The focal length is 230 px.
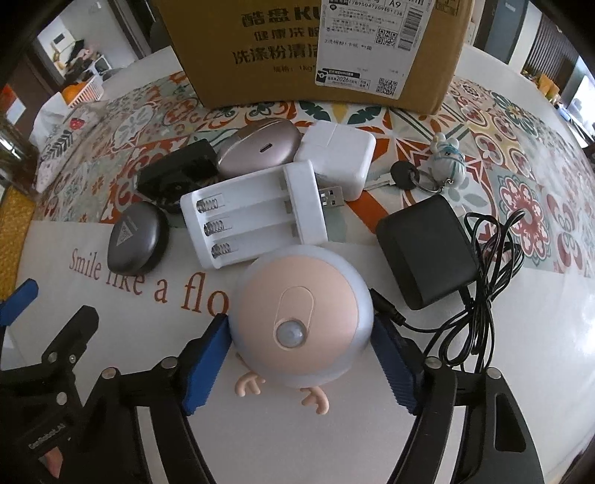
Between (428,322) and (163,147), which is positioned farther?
(163,147)

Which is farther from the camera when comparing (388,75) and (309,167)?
(388,75)

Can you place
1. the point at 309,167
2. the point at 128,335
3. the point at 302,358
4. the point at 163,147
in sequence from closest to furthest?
the point at 302,358 < the point at 309,167 < the point at 128,335 < the point at 163,147

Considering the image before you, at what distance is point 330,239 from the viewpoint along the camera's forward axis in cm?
13.9

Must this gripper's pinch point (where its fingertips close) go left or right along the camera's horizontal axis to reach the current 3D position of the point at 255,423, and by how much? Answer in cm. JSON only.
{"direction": "left", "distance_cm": 2.8}

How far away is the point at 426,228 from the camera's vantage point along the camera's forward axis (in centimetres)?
10.6

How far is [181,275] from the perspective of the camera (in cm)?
14.2

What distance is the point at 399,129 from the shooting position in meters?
0.16

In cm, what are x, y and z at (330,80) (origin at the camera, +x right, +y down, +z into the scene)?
(2.5, -14.8, 15.1)

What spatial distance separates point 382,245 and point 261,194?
7.4 centimetres

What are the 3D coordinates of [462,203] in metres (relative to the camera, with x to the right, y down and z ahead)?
(0.122, -0.040, 0.138)

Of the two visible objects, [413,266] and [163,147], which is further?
[163,147]

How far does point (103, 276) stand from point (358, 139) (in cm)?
23.5

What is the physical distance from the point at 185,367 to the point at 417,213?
12.9 cm

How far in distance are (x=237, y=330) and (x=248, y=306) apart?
0.042 feet

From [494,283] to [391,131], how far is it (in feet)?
0.47

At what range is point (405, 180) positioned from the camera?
141 mm

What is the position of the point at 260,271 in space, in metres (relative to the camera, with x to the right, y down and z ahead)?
(-0.018, 0.007, 0.103)

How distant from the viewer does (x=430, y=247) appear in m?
0.10

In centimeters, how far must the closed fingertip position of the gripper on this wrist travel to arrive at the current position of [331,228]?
5.8

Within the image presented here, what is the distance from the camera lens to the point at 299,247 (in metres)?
0.11

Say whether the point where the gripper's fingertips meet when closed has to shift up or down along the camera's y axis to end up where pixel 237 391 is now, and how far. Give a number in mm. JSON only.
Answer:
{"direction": "down", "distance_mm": 36}

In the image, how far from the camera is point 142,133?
0.20 meters

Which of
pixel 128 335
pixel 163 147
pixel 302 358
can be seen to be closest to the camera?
pixel 302 358

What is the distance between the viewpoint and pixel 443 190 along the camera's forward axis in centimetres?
14.2

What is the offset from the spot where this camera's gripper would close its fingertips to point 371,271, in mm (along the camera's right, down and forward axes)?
(41, -28, 2)

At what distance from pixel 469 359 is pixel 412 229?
0.311 ft
